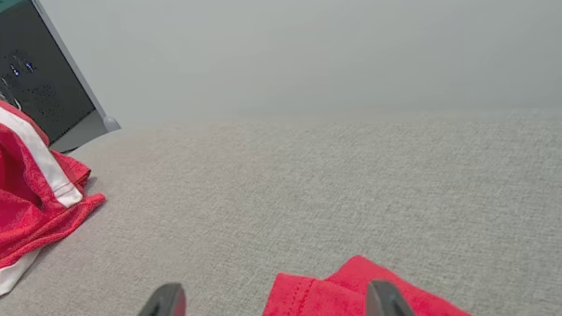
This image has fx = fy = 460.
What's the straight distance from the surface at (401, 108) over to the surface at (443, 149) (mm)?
394 millimetres
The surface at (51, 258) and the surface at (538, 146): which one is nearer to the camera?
the surface at (538, 146)
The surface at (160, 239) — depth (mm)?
323 millimetres
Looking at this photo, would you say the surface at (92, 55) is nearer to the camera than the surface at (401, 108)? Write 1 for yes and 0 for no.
0
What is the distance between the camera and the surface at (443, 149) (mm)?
321 millimetres
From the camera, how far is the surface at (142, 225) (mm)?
350 millimetres
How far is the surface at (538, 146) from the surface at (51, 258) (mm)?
356 millimetres
